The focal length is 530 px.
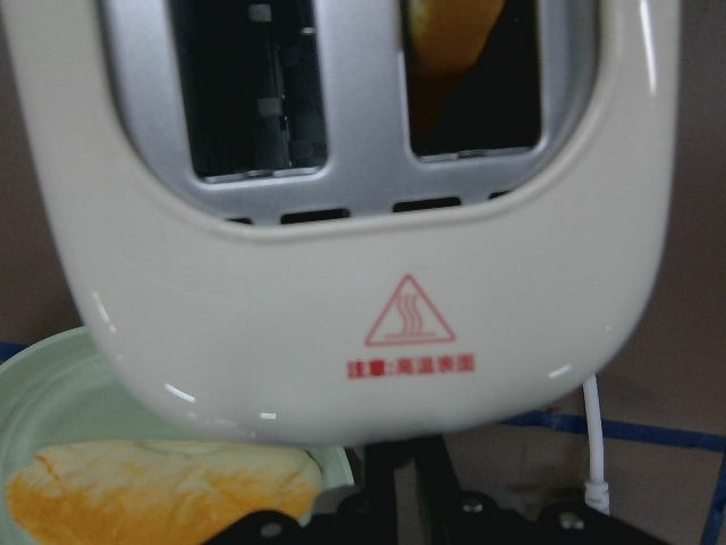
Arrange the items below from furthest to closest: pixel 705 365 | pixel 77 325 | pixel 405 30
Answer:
pixel 705 365 > pixel 77 325 > pixel 405 30

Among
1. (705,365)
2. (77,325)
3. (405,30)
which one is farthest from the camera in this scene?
(705,365)

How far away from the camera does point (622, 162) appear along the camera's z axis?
0.332ft

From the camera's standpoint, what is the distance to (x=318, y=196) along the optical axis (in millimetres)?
100

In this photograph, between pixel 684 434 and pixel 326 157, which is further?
pixel 684 434

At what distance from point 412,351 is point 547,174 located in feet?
0.140

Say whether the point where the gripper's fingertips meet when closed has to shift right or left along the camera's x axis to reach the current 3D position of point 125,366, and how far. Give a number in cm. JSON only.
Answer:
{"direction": "left", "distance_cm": 5.9}

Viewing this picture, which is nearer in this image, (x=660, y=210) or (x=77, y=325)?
(x=660, y=210)

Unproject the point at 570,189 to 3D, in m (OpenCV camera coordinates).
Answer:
(0.039, -0.016, 0.101)

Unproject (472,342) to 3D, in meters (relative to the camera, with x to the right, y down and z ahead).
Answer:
(0.021, 0.014, 0.103)

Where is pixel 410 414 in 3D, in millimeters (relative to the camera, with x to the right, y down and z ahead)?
(9, 29, 107)

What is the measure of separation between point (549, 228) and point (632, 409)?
0.222 metres

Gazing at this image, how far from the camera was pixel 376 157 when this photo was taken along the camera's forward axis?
10.0cm

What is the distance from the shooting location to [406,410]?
0.106 m

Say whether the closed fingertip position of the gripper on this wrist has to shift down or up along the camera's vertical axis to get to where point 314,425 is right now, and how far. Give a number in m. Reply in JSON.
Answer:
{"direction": "up", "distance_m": 0.027}

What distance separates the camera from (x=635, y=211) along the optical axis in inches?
4.07

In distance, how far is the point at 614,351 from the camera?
111 mm

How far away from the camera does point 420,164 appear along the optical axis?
0.330 ft

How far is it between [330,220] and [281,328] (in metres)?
0.023

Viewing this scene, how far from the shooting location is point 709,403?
28.1cm

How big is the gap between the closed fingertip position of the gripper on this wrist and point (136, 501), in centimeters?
13.2

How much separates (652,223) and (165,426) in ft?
0.768

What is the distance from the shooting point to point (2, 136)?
239 mm

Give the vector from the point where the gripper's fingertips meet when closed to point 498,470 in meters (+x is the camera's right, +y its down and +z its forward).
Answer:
(0.059, 0.047, 0.119)

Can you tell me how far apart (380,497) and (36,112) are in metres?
0.104
